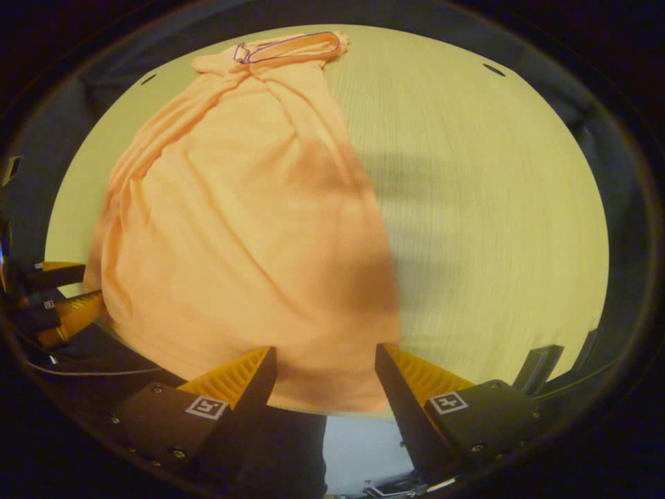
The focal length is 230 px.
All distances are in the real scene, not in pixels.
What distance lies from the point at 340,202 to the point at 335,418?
18.7 centimetres

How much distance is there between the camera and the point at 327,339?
0.13 metres

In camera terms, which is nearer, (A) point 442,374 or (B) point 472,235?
(A) point 442,374

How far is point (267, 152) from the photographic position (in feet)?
0.49

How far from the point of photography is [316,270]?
136mm

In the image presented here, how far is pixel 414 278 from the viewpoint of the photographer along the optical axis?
134mm

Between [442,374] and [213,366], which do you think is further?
[213,366]

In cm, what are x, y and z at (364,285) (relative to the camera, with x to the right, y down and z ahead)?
(2.0, 2.6, 13.5)

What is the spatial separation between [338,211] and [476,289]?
11.4 cm

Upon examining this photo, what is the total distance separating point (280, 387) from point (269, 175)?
175 mm

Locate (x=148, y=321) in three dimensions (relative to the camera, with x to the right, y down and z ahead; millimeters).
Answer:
(-162, 72, 135)

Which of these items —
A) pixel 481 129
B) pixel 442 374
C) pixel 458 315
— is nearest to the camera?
pixel 442 374

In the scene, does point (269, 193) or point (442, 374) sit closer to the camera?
point (442, 374)

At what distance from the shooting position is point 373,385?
0.415 ft

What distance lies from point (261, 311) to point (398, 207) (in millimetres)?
120

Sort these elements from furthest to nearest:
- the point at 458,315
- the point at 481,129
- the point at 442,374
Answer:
the point at 481,129 > the point at 458,315 > the point at 442,374

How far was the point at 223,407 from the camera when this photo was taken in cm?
5.7

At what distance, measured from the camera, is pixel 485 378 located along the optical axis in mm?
116

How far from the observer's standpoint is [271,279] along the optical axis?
13.6 cm

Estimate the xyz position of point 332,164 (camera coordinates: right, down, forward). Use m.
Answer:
(0.001, -0.067, 0.144)

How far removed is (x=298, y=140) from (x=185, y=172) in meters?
0.10

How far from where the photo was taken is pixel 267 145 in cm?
15.0

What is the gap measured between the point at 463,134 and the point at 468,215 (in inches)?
3.68
